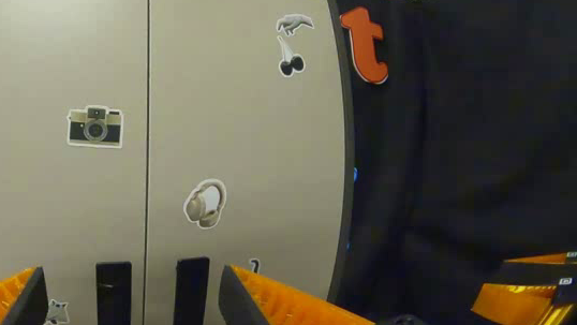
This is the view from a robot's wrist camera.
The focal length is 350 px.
Prompt: I want to know how far pixel (248, 55) is from the shoe cabinet near (109, 158). Report lengths in centimeters.
Response: 19.1

Prompt: From the camera, how far is the shoe cabinet near (109, 158) in centimeters?
Response: 26.5

Prompt: Give me the direct distance from pixel (46, 176) to pixel (403, 204). Report lengths in centimeters.
Response: 107.6

Prompt: Okay, pixel (69, 105) versus pixel (168, 18): which one's closer to the camera?
Response: pixel (69, 105)

Prompt: So which is further, pixel (46, 176) or pixel (248, 55)?
Response: pixel (248, 55)

Prompt: Depth-wise, which is further back, pixel (403, 204) or pixel (276, 132)?
Response: pixel (403, 204)

Prompt: Not the pixel distance, the real one: how far is pixel (69, 105) from pixel (302, 145) in centimeters?
Response: 25.4

